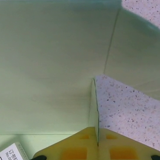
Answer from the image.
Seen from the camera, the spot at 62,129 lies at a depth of 19.3 centimeters.
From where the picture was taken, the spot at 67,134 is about 20.0 centimeters away.
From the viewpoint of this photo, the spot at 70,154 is 7.4 centimeters away.
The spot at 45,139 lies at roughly 19.9 centimeters from the camera.
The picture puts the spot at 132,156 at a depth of 7.0 centimeters.
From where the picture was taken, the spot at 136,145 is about 7.0 centimeters away.
